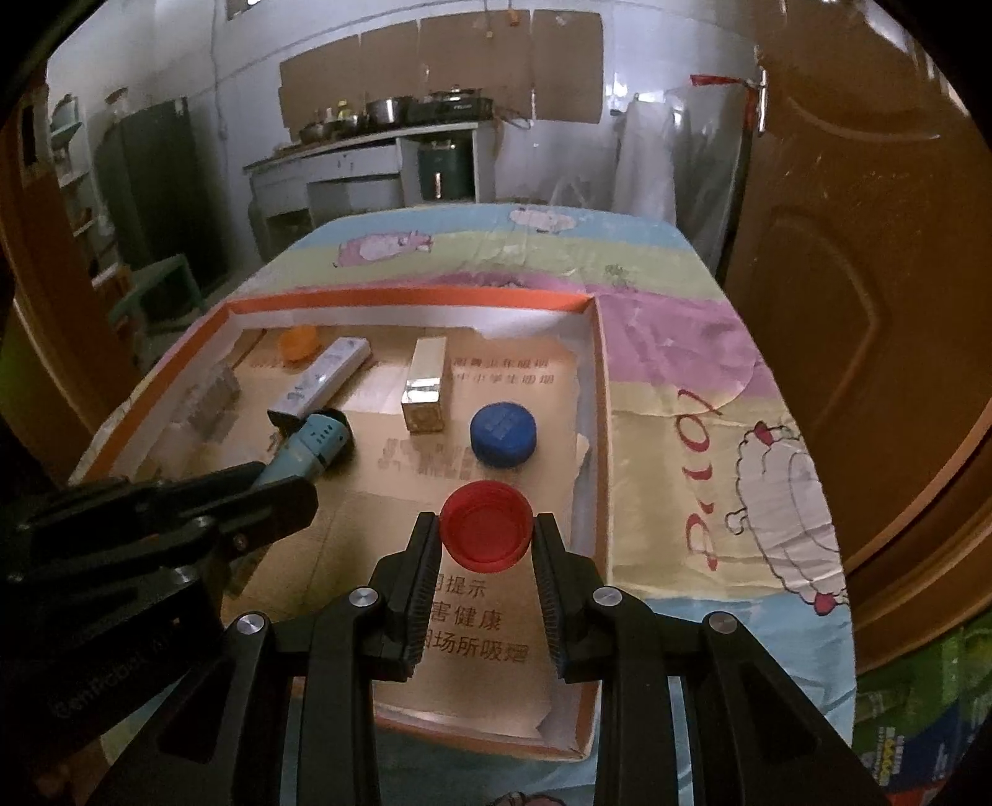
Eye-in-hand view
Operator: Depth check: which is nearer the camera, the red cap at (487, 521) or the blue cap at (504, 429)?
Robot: The red cap
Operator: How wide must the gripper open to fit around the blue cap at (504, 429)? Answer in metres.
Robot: Approx. 0.029 m
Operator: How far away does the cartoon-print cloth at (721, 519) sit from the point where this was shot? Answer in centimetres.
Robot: Approx. 15.0 cm
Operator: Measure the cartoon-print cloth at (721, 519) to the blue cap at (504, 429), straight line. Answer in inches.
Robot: Approx. 4.3 in
